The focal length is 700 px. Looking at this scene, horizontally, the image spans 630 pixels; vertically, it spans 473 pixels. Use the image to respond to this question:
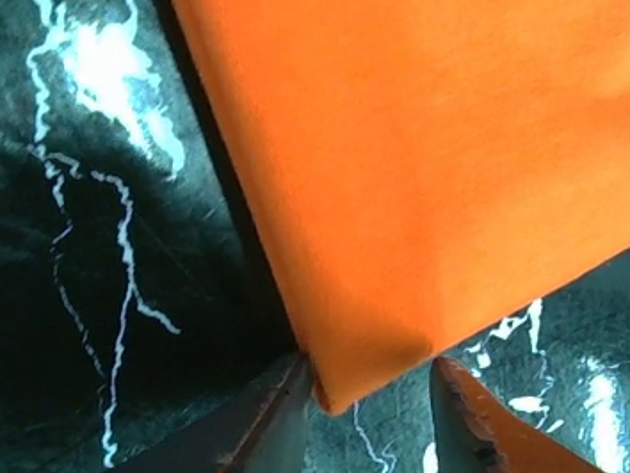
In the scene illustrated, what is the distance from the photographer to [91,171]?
0.124 meters

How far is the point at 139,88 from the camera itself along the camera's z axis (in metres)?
0.124

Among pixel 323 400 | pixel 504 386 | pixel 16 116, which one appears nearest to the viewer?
pixel 16 116

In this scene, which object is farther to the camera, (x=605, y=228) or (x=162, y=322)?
(x=605, y=228)

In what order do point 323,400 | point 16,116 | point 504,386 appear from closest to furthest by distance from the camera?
point 16,116, point 323,400, point 504,386

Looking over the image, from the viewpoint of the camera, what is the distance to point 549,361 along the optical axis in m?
0.190

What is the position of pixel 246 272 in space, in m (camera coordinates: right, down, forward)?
(-0.014, 0.008, 0.141)

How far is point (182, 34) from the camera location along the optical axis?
0.126 m

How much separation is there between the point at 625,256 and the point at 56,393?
154 mm

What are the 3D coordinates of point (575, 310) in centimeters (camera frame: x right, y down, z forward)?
(7.4, 2.1, 19.0)

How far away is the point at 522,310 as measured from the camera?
7.11 inches

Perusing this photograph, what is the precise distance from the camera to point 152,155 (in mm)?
128

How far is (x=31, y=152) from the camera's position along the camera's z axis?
0.390ft

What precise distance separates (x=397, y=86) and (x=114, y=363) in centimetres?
7.4

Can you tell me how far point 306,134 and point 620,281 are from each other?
0.397 feet

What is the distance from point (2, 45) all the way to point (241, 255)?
0.178 feet

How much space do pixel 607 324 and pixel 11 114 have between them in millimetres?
164

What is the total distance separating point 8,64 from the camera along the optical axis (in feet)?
0.377

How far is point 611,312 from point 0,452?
16.1 centimetres

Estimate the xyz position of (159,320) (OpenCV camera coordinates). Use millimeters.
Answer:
(-30, 16, 135)

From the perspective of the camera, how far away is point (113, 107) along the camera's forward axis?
12.3 cm

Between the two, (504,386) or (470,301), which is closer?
(470,301)

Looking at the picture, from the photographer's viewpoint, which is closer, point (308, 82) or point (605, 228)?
point (308, 82)
